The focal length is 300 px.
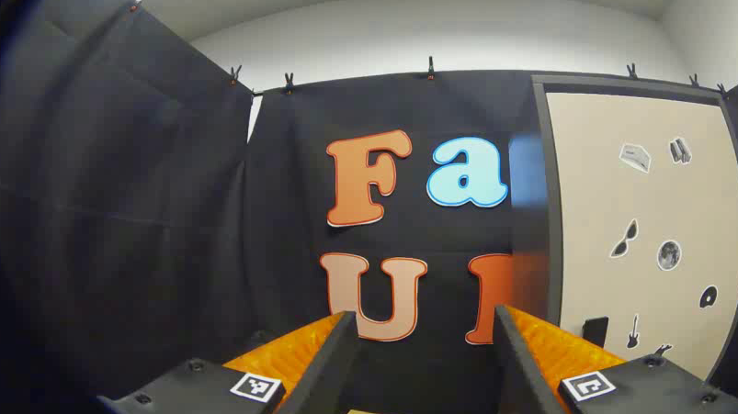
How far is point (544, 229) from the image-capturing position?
340 mm

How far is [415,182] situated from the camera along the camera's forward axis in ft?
2.74

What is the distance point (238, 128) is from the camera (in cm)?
98.5

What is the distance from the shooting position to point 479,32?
1.27 metres

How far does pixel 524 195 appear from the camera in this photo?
478 mm

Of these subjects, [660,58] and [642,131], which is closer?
[642,131]

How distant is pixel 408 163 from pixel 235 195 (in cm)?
58.7

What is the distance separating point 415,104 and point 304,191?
0.50 m

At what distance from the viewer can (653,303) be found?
0.752 feet

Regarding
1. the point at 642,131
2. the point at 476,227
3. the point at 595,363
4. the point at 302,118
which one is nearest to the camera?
the point at 595,363

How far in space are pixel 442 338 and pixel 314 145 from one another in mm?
792

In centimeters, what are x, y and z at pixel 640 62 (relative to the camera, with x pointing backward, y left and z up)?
(-94.4, -154.4, 93.8)

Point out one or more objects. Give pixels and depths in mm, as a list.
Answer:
- closed cabinet door (649, 229): 253 mm

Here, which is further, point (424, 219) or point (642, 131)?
point (424, 219)

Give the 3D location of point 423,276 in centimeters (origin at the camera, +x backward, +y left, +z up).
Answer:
(-76.0, -13.9, -21.5)

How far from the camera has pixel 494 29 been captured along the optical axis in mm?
1247

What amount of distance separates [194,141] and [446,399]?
45.88 inches

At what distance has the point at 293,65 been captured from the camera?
5.262ft
